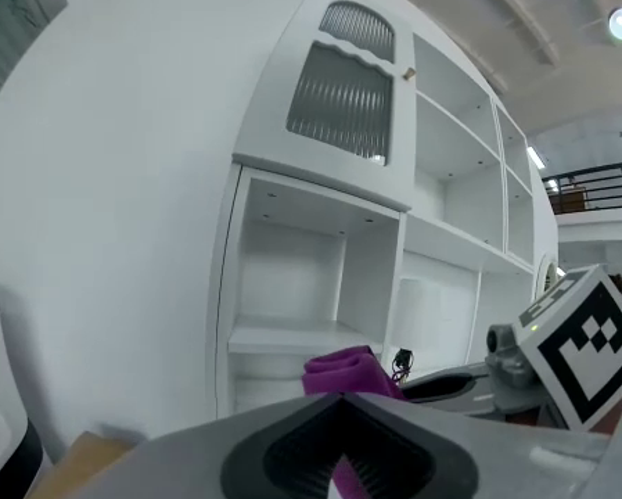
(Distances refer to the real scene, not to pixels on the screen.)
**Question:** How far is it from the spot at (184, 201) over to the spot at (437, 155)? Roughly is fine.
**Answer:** About 735 mm

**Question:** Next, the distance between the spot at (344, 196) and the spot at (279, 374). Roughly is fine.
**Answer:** About 467 mm

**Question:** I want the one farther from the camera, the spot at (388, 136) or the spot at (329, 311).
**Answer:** The spot at (329, 311)

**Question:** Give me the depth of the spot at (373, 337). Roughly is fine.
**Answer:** About 357 mm

